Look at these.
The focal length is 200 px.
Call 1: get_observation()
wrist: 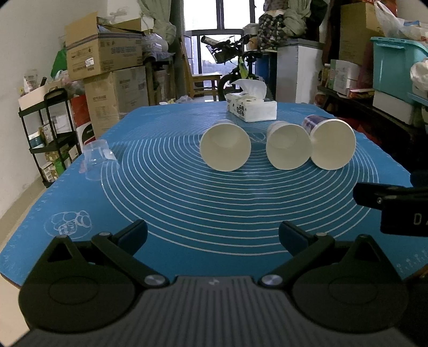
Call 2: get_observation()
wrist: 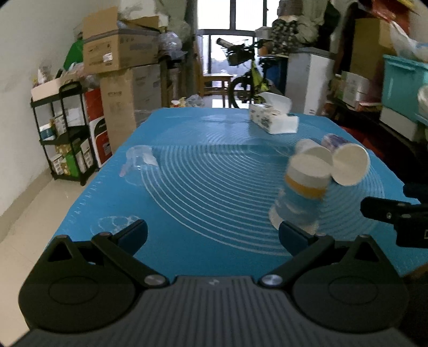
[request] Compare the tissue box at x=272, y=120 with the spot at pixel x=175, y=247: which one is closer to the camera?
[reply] In this photo, of the tissue box at x=272, y=120 and the spot at pixel x=175, y=247, the one closer to the camera is the spot at pixel x=175, y=247.
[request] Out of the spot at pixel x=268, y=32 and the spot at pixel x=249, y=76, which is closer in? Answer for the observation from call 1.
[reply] Comparing how far the spot at pixel x=268, y=32 and the spot at pixel x=249, y=76 are from the camera, the nearer is the spot at pixel x=249, y=76.
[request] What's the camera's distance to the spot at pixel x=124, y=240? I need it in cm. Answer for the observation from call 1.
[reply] In camera coordinates, the spot at pixel x=124, y=240 has a depth of 10.4 centimetres.
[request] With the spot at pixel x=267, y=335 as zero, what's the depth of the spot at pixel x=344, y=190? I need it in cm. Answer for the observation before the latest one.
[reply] Along the depth axis, the spot at pixel x=344, y=190 lies beyond the spot at pixel x=267, y=335 by 20.0 centimetres.
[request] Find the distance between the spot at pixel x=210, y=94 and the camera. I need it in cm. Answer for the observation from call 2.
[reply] The spot at pixel x=210, y=94 sits 283.8 centimetres from the camera.
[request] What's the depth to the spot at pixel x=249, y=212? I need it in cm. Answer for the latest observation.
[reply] From the lens, the spot at pixel x=249, y=212 is about 26.5 centimetres away.
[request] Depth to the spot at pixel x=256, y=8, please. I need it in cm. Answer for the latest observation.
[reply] Relative to the camera, the spot at pixel x=256, y=8 sits at a depth of 235.5 centimetres.
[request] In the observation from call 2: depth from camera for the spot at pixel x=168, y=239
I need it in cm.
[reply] The depth of the spot at pixel x=168, y=239 is 22.3 centimetres.
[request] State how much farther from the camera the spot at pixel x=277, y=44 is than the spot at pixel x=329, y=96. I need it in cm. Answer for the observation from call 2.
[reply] The depth offset of the spot at pixel x=277, y=44 relative to the spot at pixel x=329, y=96 is 57.3 centimetres.
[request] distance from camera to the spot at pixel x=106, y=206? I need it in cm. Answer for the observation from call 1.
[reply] The z-distance from the camera to the spot at pixel x=106, y=206 is 22.3 centimetres.
